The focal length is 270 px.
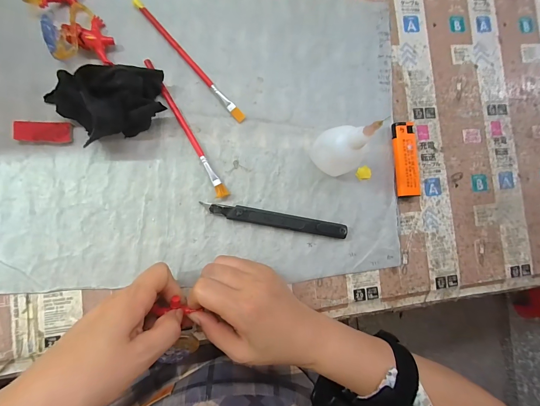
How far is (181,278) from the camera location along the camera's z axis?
10.04 inches

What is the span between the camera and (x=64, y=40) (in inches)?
9.24

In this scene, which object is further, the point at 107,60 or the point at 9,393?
the point at 107,60

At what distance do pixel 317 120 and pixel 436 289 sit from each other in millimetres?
229

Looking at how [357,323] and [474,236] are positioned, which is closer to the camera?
[474,236]

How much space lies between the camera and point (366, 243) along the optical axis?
0.940 ft

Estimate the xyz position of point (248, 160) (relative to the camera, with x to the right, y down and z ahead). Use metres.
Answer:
(-0.022, -0.043, 0.273)

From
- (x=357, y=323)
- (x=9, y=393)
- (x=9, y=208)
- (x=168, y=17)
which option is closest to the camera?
(x=9, y=393)

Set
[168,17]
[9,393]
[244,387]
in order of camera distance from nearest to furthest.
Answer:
[9,393]
[168,17]
[244,387]

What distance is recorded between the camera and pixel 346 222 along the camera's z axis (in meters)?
0.284

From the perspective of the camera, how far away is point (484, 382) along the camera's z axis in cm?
102.0

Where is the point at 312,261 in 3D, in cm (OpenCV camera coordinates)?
(4.3, 6.0, 27.5)

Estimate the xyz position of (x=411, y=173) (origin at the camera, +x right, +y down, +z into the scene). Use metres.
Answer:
(0.151, -0.031, 0.285)

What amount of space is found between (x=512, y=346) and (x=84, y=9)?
158.3 centimetres

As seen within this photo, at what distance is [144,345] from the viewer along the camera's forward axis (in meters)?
0.174

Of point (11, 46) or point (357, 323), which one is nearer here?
point (11, 46)

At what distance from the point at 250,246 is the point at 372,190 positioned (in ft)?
0.478

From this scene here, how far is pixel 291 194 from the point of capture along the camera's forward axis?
27.7 cm

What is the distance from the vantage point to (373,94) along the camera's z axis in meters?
0.298

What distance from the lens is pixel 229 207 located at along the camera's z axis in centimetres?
25.8

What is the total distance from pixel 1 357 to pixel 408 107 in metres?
0.459

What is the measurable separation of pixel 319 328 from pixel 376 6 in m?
0.348

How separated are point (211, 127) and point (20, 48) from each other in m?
0.183
